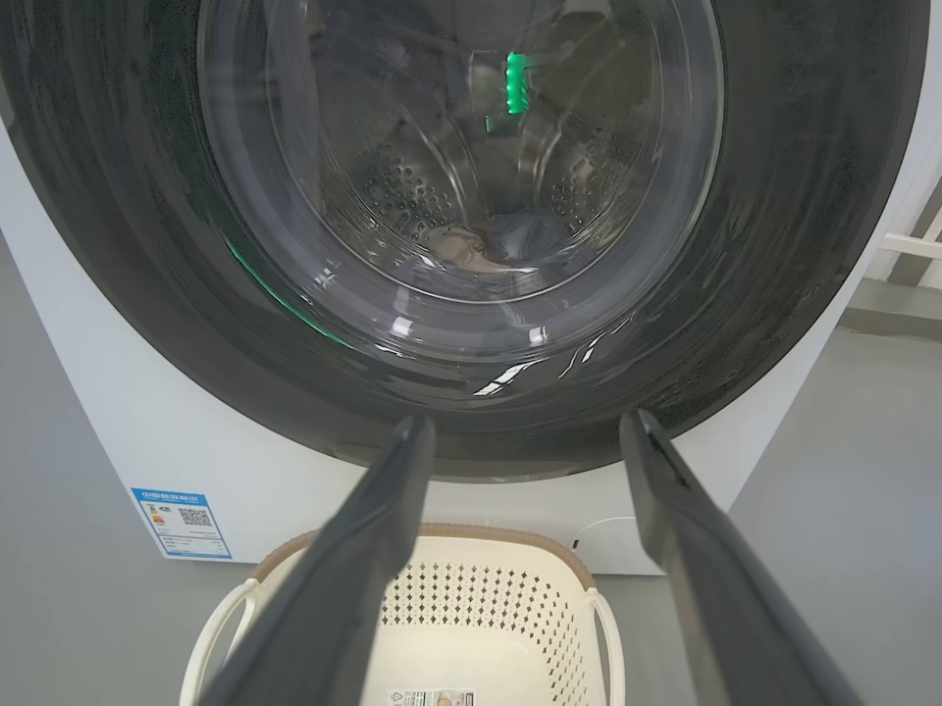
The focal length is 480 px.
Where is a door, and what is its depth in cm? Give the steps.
Pixel: (798, 245)
Edges: (65, 241), (867, 241)
Apparent size = 867 − 65 = 802 px
Real size ≈ 43.3 cm
Depth = focal length × real size ÷ apparent size = 480 × 43.3 ÷ 802 = 25.9 cm
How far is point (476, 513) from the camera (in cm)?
44.7
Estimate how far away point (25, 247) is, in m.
0.254
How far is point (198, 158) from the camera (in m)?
0.249
